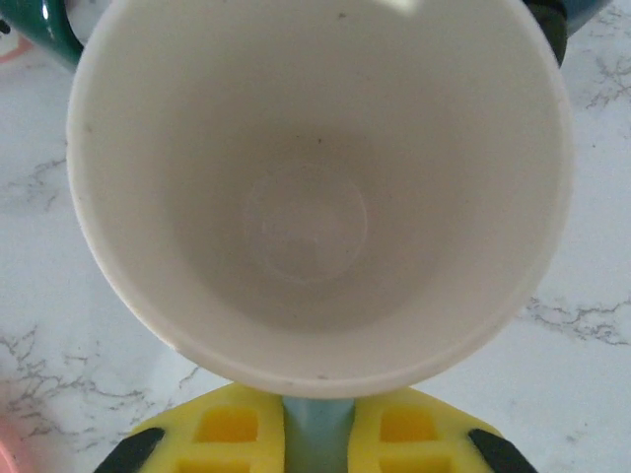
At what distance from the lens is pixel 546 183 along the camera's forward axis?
2.59 inches

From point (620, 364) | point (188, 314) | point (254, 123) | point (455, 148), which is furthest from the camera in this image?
point (620, 364)

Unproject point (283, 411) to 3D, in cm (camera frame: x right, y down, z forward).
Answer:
(-0.6, 3.1, 6.9)

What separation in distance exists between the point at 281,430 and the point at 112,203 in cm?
4.6

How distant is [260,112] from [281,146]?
22 millimetres

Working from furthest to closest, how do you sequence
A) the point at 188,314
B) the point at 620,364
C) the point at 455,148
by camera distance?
the point at 620,364 > the point at 455,148 > the point at 188,314

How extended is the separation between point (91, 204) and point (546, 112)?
7.6 centimetres

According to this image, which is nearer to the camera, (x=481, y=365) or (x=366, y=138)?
(x=366, y=138)

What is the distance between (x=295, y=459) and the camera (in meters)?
0.066

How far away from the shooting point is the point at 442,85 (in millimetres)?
84

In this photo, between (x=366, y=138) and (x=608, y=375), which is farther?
(x=608, y=375)

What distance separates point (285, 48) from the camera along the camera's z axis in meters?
0.088

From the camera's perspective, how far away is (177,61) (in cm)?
7.5

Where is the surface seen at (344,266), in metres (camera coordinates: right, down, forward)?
(0.010, 0.009, 0.138)

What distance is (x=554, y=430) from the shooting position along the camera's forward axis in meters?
0.164

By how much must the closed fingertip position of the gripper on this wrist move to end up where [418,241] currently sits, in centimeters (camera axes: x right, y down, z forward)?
(2.6, -3.5, 0.8)

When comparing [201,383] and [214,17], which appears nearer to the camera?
[214,17]

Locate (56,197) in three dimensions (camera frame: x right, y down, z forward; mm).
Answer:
(-106, -17, 157)

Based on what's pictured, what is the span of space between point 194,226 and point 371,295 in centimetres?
4.7

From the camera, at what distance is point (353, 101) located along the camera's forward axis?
0.105 m

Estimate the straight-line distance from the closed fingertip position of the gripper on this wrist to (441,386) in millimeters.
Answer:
89

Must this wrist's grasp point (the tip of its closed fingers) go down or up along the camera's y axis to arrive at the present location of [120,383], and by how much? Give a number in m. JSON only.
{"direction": "down", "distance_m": 0.019}

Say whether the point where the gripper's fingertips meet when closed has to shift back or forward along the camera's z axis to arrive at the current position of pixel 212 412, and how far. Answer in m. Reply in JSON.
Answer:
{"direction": "back", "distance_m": 0.024}

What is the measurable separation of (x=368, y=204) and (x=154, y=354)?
0.331ft

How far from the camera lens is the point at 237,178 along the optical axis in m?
0.122

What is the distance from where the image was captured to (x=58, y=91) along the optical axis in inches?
6.49

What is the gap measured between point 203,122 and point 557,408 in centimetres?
18.1
